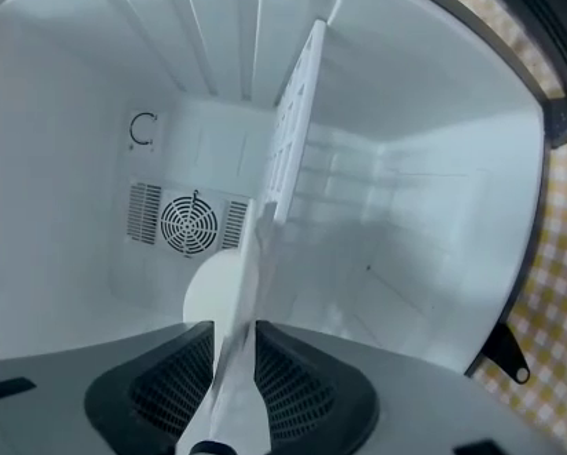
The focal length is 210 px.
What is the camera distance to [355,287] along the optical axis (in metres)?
0.299

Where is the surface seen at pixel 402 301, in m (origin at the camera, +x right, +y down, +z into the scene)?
(0.130, 0.077, 0.215)

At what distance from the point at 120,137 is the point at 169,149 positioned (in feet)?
0.256

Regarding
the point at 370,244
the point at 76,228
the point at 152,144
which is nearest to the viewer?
the point at 76,228

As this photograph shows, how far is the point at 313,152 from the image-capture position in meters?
0.272

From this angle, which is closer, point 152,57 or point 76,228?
point 152,57

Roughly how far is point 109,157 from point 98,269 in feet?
0.559

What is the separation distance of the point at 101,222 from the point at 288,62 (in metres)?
0.301

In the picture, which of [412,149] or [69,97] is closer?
[69,97]

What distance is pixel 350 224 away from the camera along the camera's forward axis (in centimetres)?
30.3

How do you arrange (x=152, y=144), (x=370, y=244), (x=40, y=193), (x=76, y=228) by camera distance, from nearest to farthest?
1. (x=40, y=193)
2. (x=76, y=228)
3. (x=152, y=144)
4. (x=370, y=244)

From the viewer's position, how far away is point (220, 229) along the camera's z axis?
0.880 ft

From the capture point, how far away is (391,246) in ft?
0.829

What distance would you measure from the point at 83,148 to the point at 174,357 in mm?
252

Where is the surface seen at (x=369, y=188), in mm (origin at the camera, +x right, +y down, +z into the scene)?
(123, -54, 296)

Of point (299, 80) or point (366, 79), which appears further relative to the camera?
point (366, 79)

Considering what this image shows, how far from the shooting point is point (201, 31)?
0.104 meters

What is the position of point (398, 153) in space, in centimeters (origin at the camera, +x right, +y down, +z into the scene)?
(15.1, -9.2, 25.8)

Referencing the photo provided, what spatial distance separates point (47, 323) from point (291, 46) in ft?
1.220

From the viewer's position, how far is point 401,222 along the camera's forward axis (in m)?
0.244

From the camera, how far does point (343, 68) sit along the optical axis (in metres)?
0.136

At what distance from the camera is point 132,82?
173mm

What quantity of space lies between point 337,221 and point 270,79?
0.654 ft
